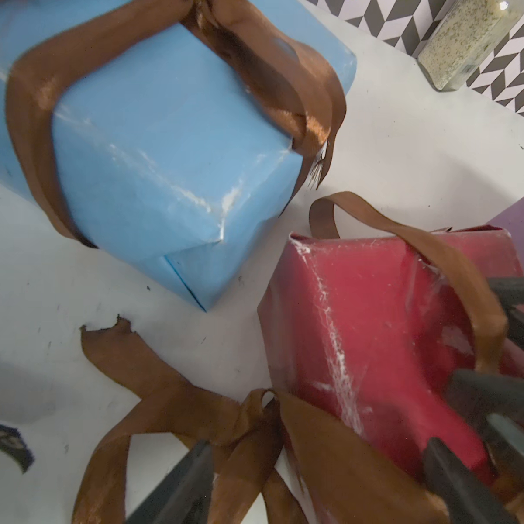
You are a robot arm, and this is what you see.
1. How far apart sideways are the gripper tips and the dark red paper-wrapped gift box at pixel <367, 326>, and in what direction?
1.1 in to the right.
2. left/right distance from the fingertips to the light blue box at pixel <178, 168>
1.5 in to the left.
3. Alignment to the brown ribbon at pixel <289, 77>, two components please: lateral and vertical.
0.1 in to the left / 3.9 in up.
4. Tool tip moves 5.3 in along its heading. Still short of the brown ribbon at pixel <289, 77> afterwards? Write 1 for yes and 0 for no.
0
5. Question for the scene: gripper goes 0.9 in ahead in its facing direction — is the light blue box at pixel <178, 168> still beyond it? Write 1 for yes and 0 for no.
1
